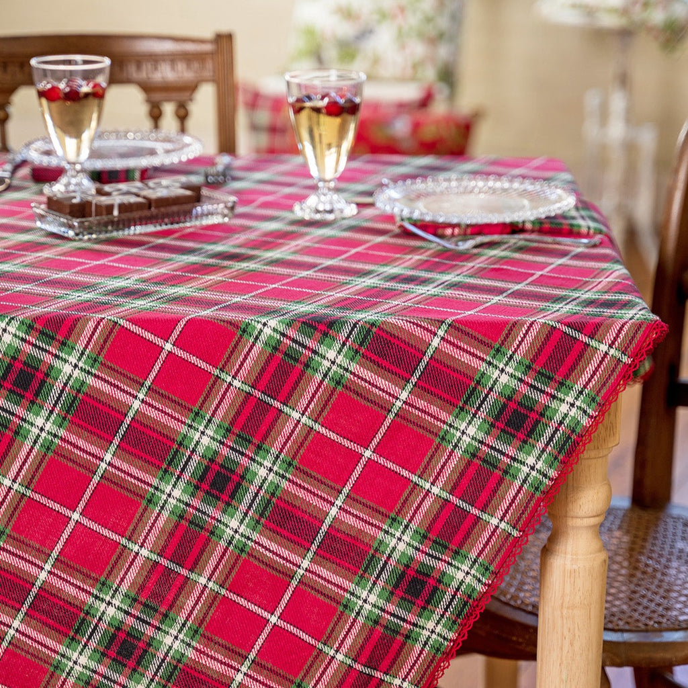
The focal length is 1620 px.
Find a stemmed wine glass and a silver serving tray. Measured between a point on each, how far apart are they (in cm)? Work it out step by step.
Stemmed wine glass: pixel (324, 134), depth ≈ 165.1 cm
Silver serving tray: pixel (139, 219), depth ≈ 161.7 cm
Offset across the image ≈ 20.5 cm
Depth offset = 165.1 - 161.7 = 3.4 cm
Distance = √(offset across the image² + depth offset²) = √(20.5² + 3.4²) = 20.8 cm
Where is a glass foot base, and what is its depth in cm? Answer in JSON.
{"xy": [324, 207], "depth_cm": 167.8}
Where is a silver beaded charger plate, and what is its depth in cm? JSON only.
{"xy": [474, 199], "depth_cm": 171.1}
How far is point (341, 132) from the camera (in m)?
1.656
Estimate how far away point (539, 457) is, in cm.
136.9
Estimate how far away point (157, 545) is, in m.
1.381
